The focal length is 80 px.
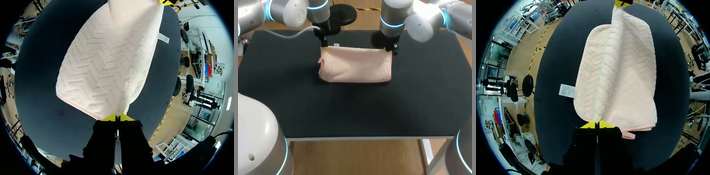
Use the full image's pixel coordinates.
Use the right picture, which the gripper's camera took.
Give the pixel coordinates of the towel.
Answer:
[617,72]

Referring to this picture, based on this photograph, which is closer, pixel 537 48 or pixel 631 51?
pixel 631 51

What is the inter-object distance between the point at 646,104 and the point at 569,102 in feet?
0.701

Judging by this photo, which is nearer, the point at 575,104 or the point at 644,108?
the point at 644,108

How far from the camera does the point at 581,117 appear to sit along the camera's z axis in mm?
203

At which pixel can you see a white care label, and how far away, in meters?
[566,90], 0.204 meters

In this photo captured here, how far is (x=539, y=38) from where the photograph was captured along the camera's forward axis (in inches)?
47.37

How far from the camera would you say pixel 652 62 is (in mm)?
168

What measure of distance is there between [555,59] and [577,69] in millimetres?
104

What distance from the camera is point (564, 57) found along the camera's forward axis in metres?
0.229

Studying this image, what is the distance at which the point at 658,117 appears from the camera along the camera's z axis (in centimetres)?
17.7

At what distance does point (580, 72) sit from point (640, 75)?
16.2cm

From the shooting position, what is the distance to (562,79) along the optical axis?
0.225 metres

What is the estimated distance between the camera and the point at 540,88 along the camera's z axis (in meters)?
0.237

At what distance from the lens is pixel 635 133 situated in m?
0.185

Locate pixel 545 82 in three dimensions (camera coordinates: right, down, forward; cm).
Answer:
(-18.2, -2.7, 23.5)

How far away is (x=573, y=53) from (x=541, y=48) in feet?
5.281

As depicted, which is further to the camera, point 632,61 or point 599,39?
point 599,39

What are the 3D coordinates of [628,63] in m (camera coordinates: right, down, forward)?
(0.081, -0.065, 0.169)
